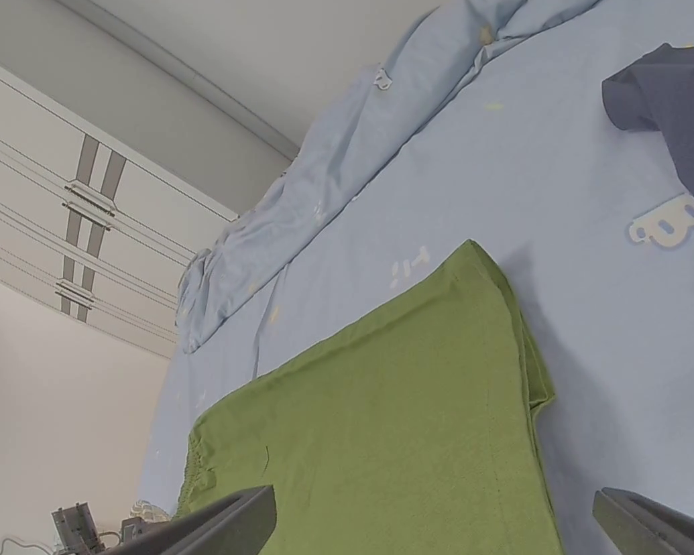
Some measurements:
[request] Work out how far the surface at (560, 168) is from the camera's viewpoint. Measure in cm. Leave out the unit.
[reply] 24
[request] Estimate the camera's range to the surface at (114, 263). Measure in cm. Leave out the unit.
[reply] 160
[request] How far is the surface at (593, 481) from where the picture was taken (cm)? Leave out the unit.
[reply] 12
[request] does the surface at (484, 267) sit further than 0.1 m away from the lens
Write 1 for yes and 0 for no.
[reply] 1
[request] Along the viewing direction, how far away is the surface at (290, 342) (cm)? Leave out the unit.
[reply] 47
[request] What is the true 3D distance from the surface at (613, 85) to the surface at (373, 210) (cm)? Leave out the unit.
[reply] 32
